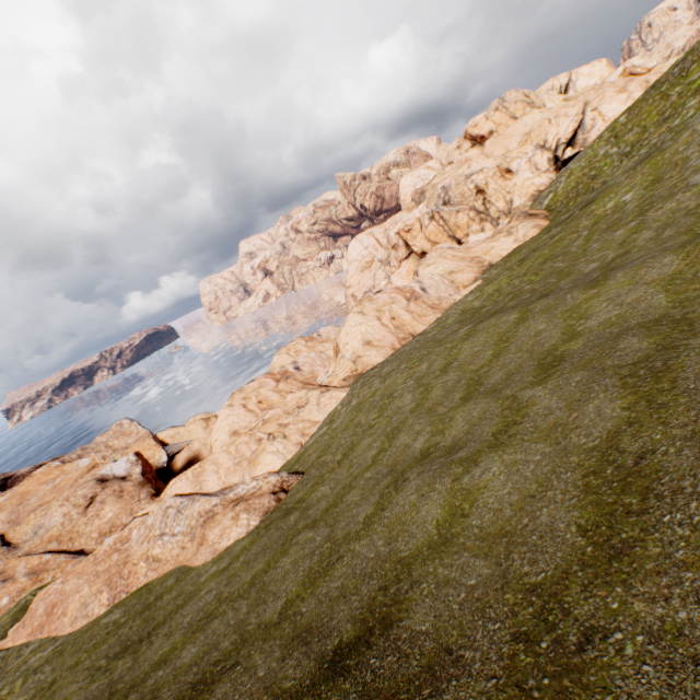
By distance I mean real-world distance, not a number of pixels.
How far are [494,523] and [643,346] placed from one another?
5992 mm

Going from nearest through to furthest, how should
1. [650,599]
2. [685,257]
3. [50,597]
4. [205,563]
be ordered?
[650,599] → [685,257] → [205,563] → [50,597]

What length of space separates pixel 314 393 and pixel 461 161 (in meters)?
71.3

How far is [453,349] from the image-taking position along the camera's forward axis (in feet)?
62.1

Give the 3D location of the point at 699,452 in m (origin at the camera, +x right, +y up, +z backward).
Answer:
(4.63, -1.35, -4.64)

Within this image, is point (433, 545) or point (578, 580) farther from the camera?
point (433, 545)

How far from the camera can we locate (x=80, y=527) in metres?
32.2

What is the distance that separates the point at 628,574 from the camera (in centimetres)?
398

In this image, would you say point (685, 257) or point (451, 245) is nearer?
point (685, 257)

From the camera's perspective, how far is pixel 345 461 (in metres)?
16.7

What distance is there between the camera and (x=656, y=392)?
6.52 meters

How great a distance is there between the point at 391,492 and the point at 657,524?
7310 mm

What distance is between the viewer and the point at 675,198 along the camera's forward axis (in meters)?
19.2

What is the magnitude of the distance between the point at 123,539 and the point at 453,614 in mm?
22949

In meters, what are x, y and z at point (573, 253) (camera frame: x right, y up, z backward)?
(15.04, 6.51, -23.53)

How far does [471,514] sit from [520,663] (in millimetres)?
3385

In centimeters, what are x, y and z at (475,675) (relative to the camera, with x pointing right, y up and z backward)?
(147, -381, -410)

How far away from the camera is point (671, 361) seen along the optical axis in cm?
706

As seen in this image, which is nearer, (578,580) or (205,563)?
(578,580)

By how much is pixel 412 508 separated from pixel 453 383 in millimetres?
7733

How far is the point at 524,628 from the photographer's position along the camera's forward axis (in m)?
4.27

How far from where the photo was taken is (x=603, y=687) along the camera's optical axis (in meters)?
3.20

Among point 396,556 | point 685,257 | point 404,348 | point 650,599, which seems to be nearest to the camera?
point 650,599
